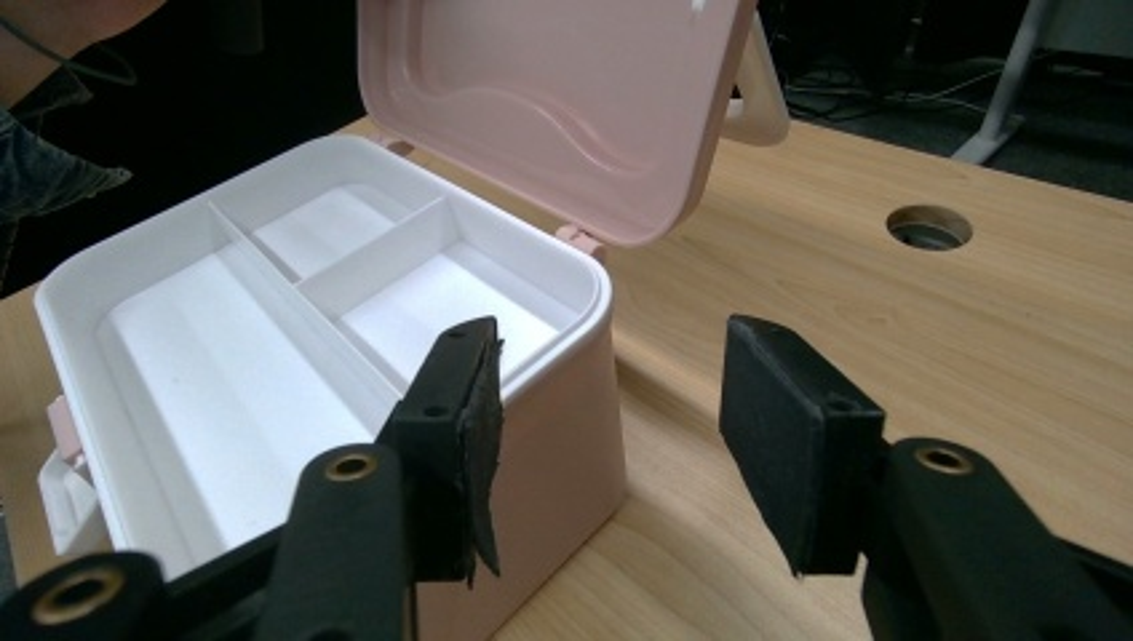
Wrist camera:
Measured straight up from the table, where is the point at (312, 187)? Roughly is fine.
11 cm.
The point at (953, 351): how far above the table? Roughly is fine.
0 cm.
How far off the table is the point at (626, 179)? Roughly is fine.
13 cm.
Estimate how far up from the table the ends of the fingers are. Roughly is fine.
18 cm.
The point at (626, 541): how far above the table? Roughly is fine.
0 cm.
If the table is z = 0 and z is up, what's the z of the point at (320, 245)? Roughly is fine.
11 cm.
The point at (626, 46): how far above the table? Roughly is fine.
17 cm.
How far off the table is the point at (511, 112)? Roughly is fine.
14 cm.
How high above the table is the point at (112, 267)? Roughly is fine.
12 cm.
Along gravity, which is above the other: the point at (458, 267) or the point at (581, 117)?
The point at (581, 117).
